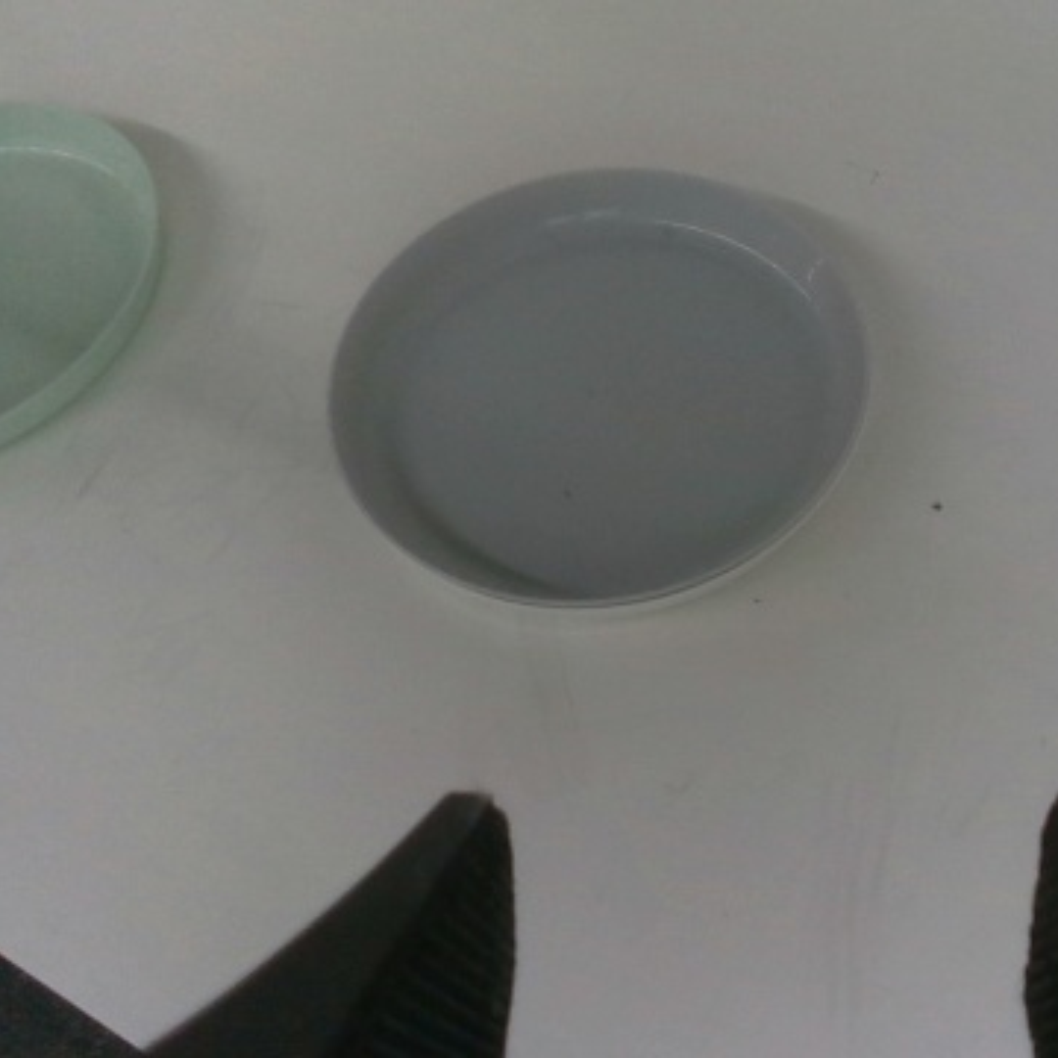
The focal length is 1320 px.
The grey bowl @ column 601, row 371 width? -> 183 mm
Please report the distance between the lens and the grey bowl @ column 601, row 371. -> 471 mm
